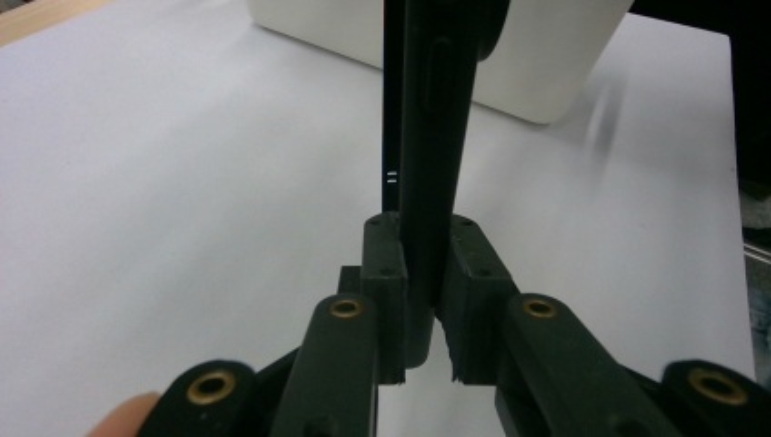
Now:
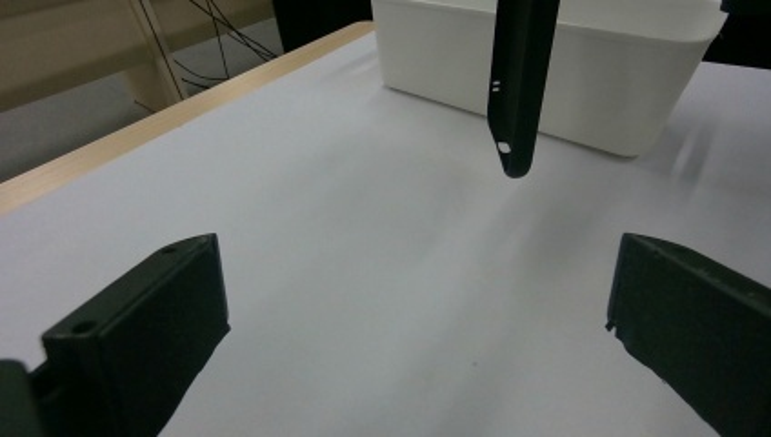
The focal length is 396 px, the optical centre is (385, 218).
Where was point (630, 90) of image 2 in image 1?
[548, 46]
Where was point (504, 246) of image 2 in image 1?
hidden
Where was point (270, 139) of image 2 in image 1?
[87, 100]
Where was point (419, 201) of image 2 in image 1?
[297, 191]
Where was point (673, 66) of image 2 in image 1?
[598, 20]
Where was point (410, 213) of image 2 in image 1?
[284, 210]
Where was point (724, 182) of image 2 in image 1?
[634, 154]
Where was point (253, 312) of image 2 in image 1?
[43, 391]
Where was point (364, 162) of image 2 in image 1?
[225, 136]
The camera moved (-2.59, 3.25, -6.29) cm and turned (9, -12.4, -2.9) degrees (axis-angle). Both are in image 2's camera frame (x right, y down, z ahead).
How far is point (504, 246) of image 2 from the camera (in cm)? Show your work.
Same point in image 1: hidden, so can't triangulate
Estimated depth ~ 25.9 cm
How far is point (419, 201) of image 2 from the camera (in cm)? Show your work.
Same point in image 1: (297, 191)
Lens distortion: small
With the camera's turn undone = (297, 191) rotated by (-9, 12.4, 2.9) degrees = (384, 251)
Parallax in y = 251 - 201 = 50 px
Pixels from centre = 251 - 218 = 33 px
Depth = (focal length * move down - pixels from centre * move ahead) / parallax = (396 * 3.25 - 33 * (-6.29)) / 50 = (1287 - (-207.57)) / 50 = 1494.57 / 50 = 29.9 cm
